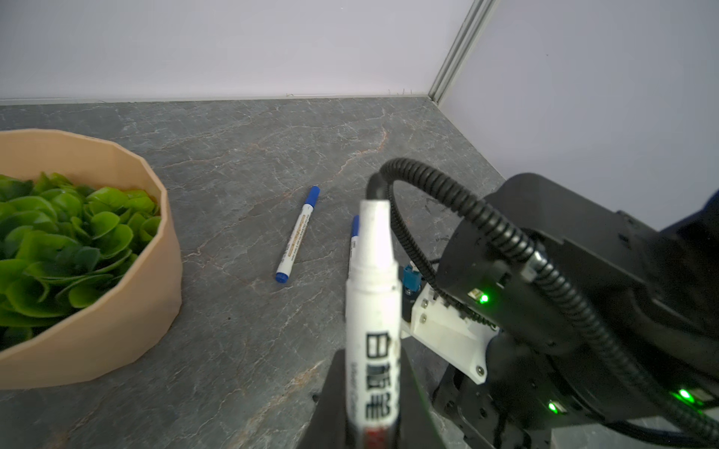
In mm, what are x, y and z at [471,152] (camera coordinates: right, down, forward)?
(243, -145, 576)

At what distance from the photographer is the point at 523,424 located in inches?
6.36

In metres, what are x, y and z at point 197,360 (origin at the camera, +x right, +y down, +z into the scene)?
(-0.145, 0.113, 0.218)

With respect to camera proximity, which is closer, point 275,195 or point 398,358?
point 398,358

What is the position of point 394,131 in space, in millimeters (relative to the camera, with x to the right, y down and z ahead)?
(63, -173, 523)

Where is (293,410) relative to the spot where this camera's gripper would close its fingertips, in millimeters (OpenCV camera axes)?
(-61, 103, 126)

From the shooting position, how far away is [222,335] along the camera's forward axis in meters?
0.23

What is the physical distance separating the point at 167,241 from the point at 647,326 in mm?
239

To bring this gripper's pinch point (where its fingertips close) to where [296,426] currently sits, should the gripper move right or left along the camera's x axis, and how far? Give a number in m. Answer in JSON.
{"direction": "left", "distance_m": 0.057}

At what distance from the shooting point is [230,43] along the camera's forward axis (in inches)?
15.51

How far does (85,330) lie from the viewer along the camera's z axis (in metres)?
0.12

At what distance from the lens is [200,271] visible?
0.26m

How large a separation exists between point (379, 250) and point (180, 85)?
1.621ft

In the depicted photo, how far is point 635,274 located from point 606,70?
55.3cm

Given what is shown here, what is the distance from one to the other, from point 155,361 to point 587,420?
0.30 m

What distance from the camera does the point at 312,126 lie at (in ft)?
1.47

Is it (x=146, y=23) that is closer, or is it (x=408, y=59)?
(x=146, y=23)

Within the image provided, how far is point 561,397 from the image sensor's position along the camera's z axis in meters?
0.14

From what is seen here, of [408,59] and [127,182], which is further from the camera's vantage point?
[408,59]

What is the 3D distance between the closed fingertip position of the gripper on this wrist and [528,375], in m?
0.12

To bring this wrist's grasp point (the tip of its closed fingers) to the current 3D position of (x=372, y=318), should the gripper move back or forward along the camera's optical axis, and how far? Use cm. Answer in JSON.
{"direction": "back", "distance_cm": 3.6}

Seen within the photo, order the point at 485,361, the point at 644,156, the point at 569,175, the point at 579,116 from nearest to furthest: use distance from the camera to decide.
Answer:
the point at 485,361
the point at 644,156
the point at 579,116
the point at 569,175

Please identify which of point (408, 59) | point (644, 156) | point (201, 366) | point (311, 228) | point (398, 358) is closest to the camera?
point (398, 358)

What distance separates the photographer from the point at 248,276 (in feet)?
0.89

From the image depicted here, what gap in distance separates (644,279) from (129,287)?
0.762ft

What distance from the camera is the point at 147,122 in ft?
1.12

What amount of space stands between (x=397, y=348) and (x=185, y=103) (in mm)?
470
